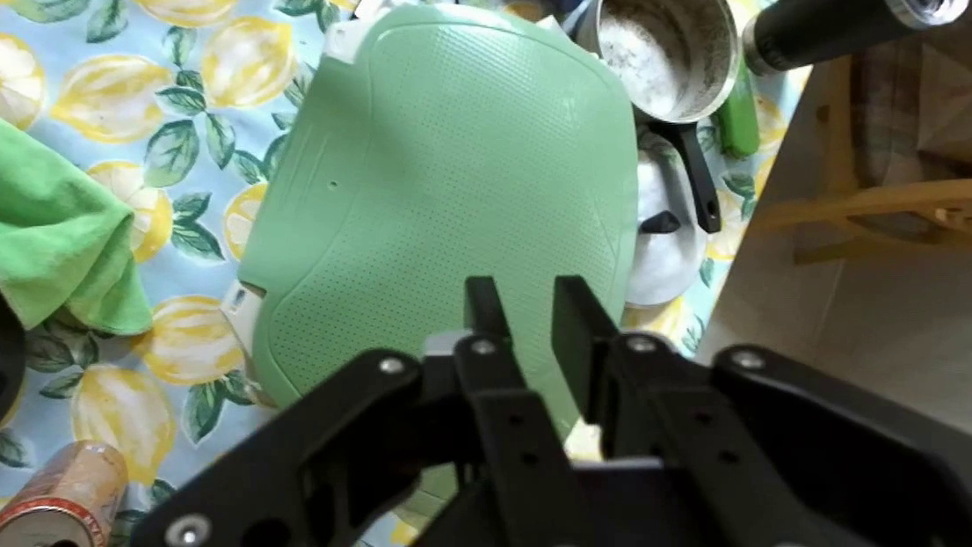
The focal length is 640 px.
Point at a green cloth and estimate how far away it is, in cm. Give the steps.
Pixel: (22, 209)
Edges: (3, 294), (93, 181)
Apparent size = sqrt((93 - 3)^2 + (294 - 181)^2) = 144 px
Real size ≈ 9.5 cm
Depth = focal length * real size / apparent size = 640 * 9.5 / 144 = 42.2 cm
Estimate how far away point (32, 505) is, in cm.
32.3
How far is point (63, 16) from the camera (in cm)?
47.7
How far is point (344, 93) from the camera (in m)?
0.297
